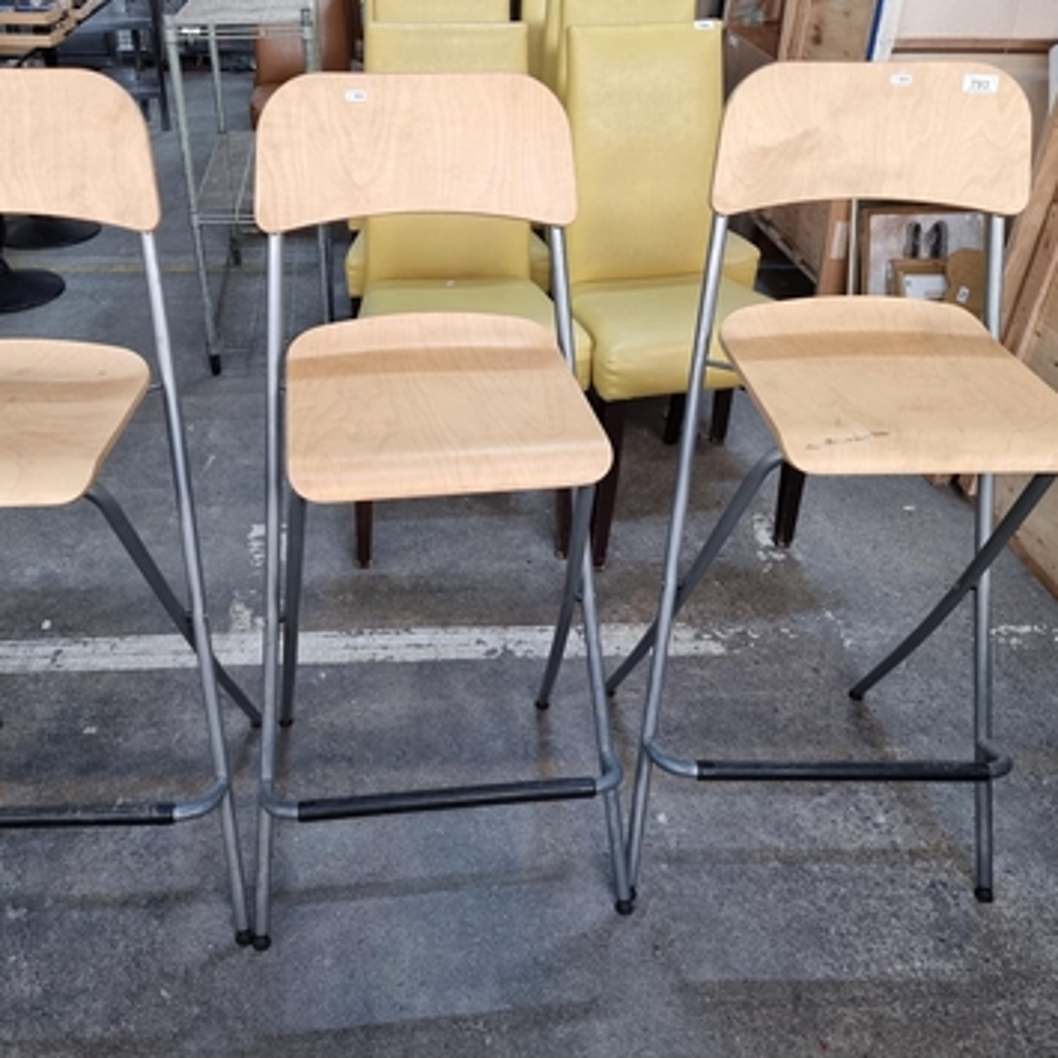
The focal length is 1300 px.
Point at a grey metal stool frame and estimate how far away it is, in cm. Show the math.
Pixel: (421, 382)
Edges: (415, 78), (421, 806)
Span in the image = sqrt((421 - 415)^2 + (806 - 78)^2) = 728 px
Actual span ≈ 85.7 cm
Distance from the camera = focal length * actual span / span in the image = 1300 * 85.7 / 728 = 153.0 cm
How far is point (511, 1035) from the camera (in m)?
1.491
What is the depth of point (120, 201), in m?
1.476
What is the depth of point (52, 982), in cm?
154.6
